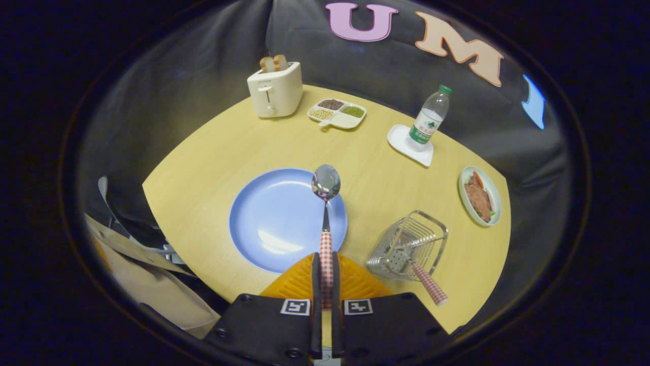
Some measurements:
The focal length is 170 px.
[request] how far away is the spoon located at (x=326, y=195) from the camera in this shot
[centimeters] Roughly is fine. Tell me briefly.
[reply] The spoon located at (x=326, y=195) sits about 22cm away.
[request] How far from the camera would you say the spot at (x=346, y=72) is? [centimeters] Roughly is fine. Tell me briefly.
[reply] The camera is 52cm from the spot at (x=346, y=72).
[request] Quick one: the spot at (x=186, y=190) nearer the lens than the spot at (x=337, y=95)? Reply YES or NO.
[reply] YES.
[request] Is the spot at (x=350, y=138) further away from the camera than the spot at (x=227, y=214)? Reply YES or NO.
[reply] YES.
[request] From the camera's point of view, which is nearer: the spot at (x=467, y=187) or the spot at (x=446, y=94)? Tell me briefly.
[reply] It's the spot at (x=446, y=94).
